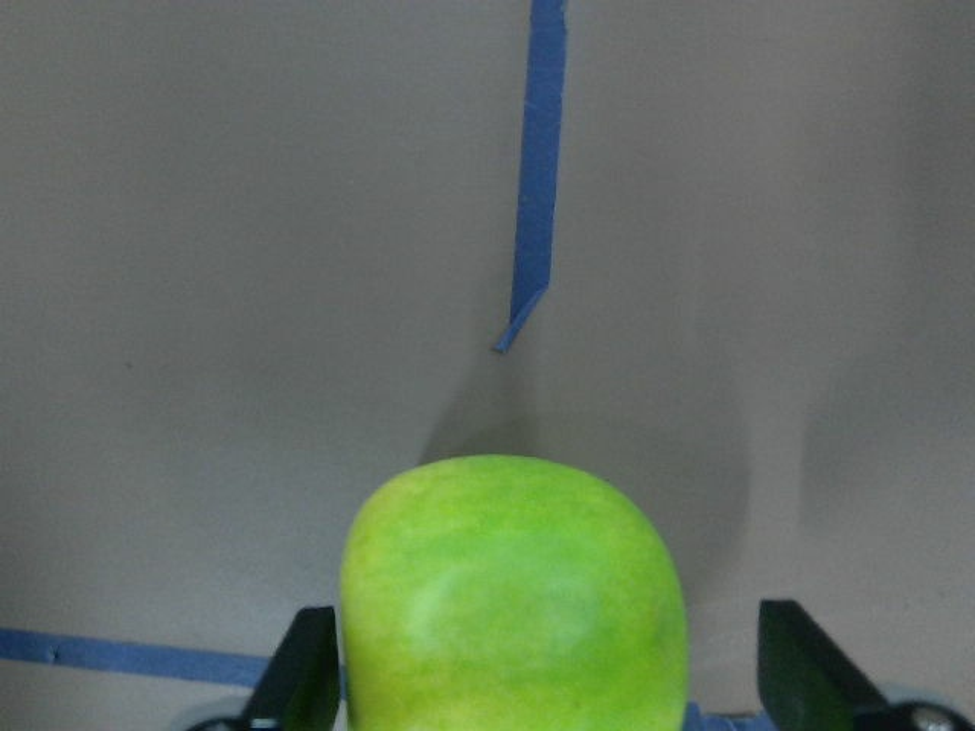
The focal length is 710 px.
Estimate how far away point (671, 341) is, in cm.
18.8
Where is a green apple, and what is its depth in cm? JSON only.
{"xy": [512, 602], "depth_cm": 15.6}
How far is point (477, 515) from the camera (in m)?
0.17
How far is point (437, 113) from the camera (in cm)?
19.0
